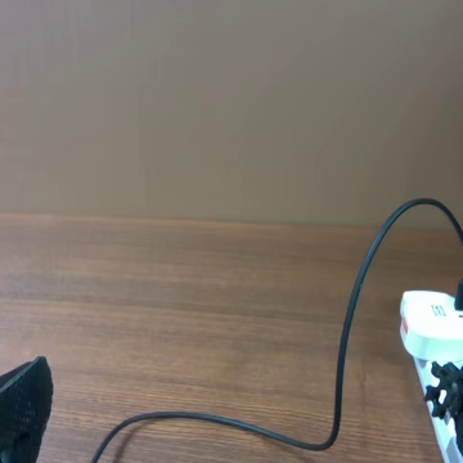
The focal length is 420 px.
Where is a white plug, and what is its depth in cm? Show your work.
Position in the image: (446, 335)
Endpoints: (448, 295), (448, 360)
Size in pixels = 360 - 295 = 65 px
Actual size: about 5.4 cm
Depth = focal length * actual size / size in pixels = 420 * 5.4 / 65 = 34.9 cm
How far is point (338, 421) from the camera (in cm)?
30.4
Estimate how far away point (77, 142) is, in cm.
61.7
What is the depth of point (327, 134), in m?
0.574
